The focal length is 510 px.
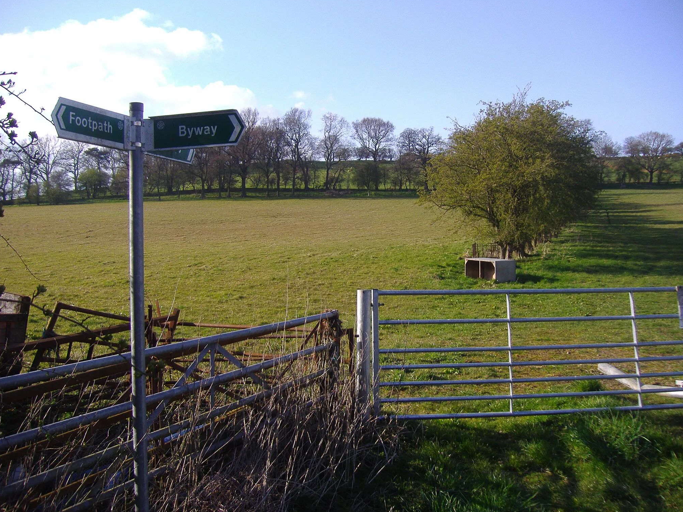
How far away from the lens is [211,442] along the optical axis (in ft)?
11.8

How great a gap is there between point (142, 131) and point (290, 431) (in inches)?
96.1

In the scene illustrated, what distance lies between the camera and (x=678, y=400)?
574 cm

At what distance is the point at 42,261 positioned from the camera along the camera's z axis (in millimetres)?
23433

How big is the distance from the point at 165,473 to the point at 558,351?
7.57 meters

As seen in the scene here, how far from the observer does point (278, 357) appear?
4.30m

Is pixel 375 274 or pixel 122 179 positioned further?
pixel 122 179

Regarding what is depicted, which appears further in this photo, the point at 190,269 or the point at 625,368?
the point at 190,269

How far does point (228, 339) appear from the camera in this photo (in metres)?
3.91

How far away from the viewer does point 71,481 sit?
10.6 ft

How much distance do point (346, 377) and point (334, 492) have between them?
1.07 metres

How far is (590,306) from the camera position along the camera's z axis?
13637 mm

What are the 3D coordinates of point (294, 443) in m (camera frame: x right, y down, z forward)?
(-0.33, 1.32, 3.57)

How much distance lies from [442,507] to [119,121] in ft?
10.4

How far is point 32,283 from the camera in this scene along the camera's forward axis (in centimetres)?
1788

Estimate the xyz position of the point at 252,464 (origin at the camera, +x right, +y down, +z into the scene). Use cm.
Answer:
(-61, 144, 350)

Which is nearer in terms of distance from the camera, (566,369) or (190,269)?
(566,369)

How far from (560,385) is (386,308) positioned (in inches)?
284

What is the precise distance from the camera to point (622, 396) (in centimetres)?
583

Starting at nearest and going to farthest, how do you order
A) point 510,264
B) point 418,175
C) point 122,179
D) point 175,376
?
point 175,376 → point 510,264 → point 122,179 → point 418,175

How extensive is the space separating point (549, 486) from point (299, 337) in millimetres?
2371

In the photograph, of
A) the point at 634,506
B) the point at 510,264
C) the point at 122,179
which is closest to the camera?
the point at 634,506

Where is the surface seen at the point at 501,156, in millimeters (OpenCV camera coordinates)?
(6962, -4327, 21974)
